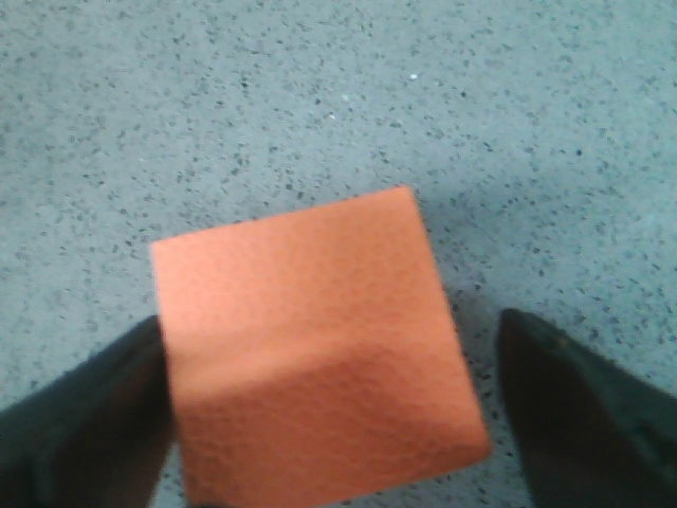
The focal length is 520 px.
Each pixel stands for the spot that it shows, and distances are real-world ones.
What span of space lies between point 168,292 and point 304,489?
1.87 inches

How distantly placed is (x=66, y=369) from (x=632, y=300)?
18.2 centimetres

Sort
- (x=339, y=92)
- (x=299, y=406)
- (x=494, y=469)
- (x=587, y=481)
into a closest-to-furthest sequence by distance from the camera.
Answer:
(x=587, y=481), (x=299, y=406), (x=494, y=469), (x=339, y=92)

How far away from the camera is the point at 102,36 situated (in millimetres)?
210

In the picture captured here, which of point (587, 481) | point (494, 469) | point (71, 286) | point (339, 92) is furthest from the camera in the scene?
point (339, 92)

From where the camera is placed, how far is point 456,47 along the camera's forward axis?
0.202 m

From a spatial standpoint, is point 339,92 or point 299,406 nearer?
point 299,406

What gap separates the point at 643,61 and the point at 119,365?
0.672ft

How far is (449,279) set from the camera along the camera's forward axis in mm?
171

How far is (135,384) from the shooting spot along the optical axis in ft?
0.289

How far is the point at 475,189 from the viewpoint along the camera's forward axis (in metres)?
0.181

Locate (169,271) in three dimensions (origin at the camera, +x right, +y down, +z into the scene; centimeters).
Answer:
(-3.6, 0.9, 11.2)

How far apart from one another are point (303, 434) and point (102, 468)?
0.037m

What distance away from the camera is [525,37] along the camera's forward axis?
0.662ft

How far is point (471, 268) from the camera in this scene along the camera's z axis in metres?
0.172

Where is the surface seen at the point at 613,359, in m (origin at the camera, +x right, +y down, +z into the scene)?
(0.084, 0.040, 0.161)

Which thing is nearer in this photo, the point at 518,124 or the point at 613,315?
the point at 613,315

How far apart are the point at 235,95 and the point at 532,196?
11.5cm

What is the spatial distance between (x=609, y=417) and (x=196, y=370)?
0.074 metres

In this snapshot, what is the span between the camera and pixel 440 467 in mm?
99

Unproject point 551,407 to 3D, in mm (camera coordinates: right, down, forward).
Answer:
(37, 31, 90)

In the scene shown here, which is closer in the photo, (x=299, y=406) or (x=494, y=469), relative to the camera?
(x=299, y=406)

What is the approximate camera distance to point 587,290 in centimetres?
16.8
